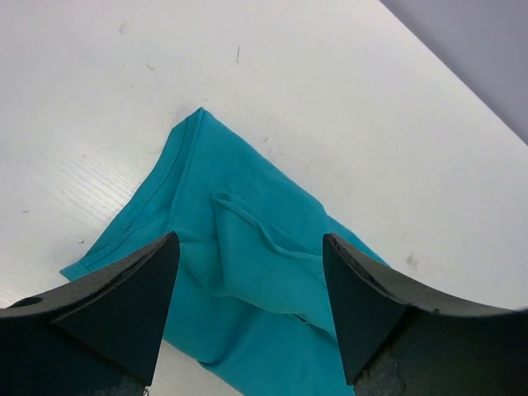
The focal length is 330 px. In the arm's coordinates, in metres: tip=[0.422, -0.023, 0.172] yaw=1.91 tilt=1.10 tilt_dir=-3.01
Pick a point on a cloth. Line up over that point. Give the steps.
Cloth: at (250, 313)
Going straight down, the gripper lands at: (200, 247)
Gap right in the image ≈ 0.045 m
Gap up in the image ≈ -0.055 m
Image right, in the arm's axes = (cos(yaw), sin(yaw)) = (cos(1.91), sin(1.91)) = (-0.333, 0.943)
Image up, in the arm's axes = (-sin(yaw), cos(yaw)) = (-0.943, -0.333)
Move = gap right × image right + gap up × image up = 0.045 × (-0.333, 0.943) + (-0.055) × (-0.943, -0.333) = (0.037, 0.061) m
New position = tip + move = (0.422, -0.023) + (0.037, 0.061) = (0.459, 0.038) m
Length of the move = √(0.037² + 0.061²) = 0.071 m
Lined up before moving (within 0.02 m)? 0.071 ≥ 0.02, so no
